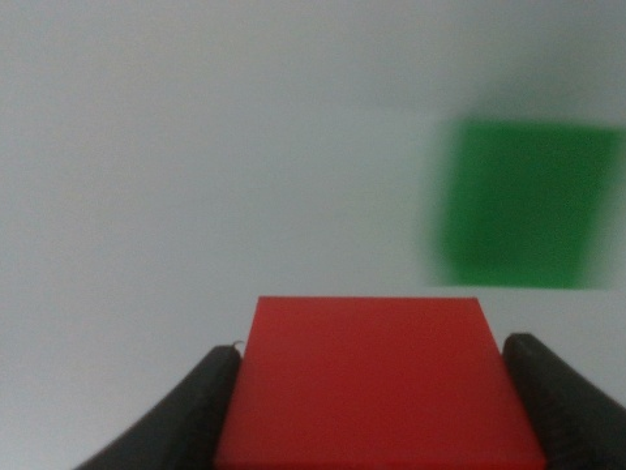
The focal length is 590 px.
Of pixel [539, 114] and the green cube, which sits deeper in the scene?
Pixel [539, 114].
